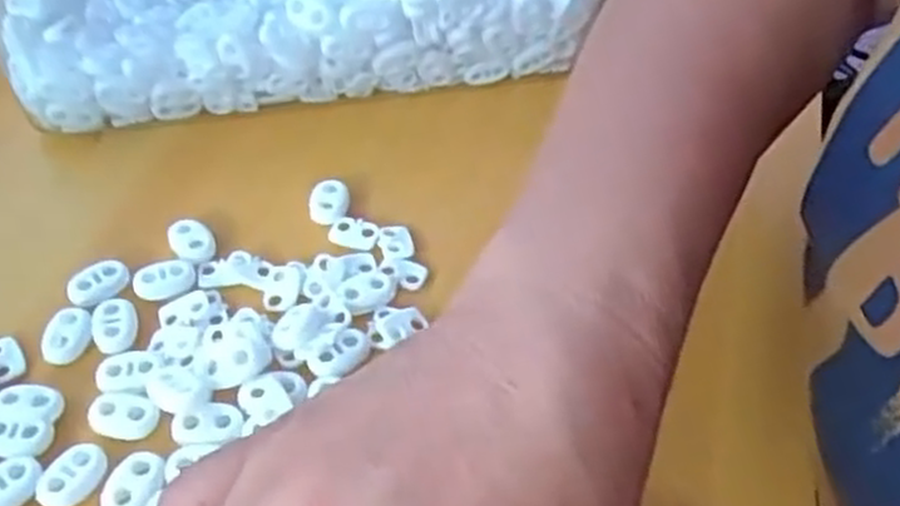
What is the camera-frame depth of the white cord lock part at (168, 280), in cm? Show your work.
Edge pixels: (132, 287), (196, 273)
Physical size parallel to the image plane ≈ 2.4 cm
Size in pixels = √((196 − 132)² + (287 − 273)²) = 66 px
Focal length ≈ 890 px
Depth = focal length × physical size ÷ size in pixels = 890 × 2.4 ÷ 66 = 32.4 cm
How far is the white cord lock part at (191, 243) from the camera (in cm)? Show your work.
Edge pixels: (167, 241), (215, 241)
Physical size parallel to the image plane ≈ 1.8 cm
Size in pixels = 215 − 167 = 48 px
Depth = focal length × physical size ÷ size in pixels = 890 × 1.8 ÷ 48 = 33.4 cm
